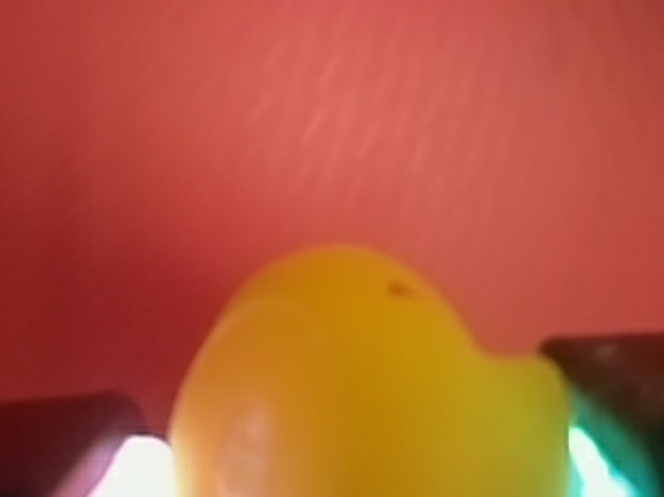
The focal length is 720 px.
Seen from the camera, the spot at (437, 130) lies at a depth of 150 mm.
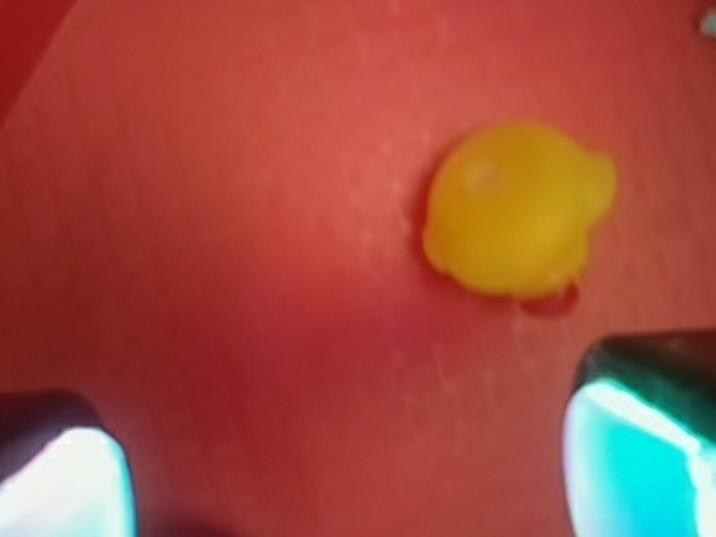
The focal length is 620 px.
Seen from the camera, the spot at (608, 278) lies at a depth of 121 mm.
